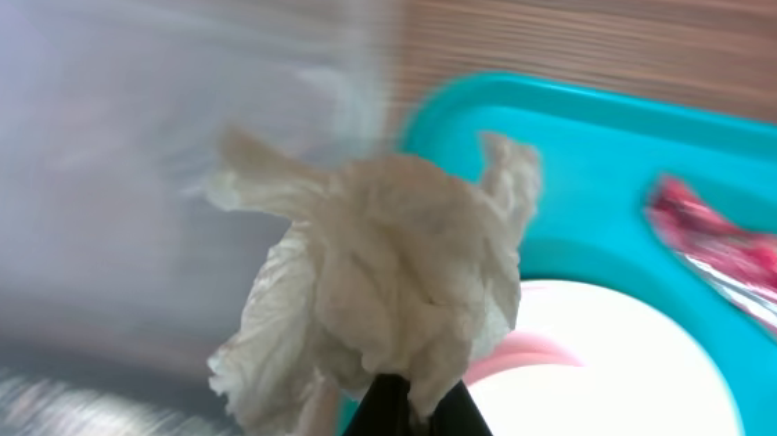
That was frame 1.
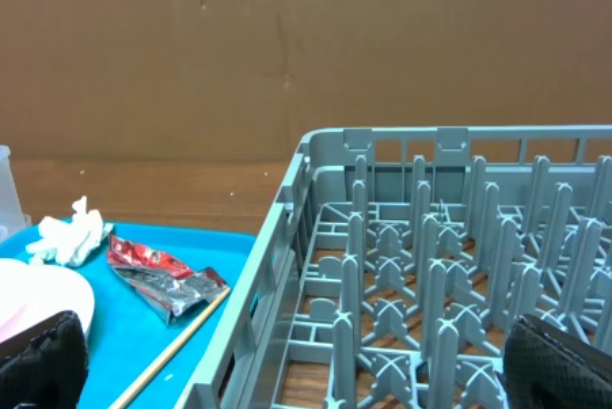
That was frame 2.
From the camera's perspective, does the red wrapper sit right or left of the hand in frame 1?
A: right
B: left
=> A
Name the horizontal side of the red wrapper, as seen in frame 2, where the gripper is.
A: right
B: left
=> A
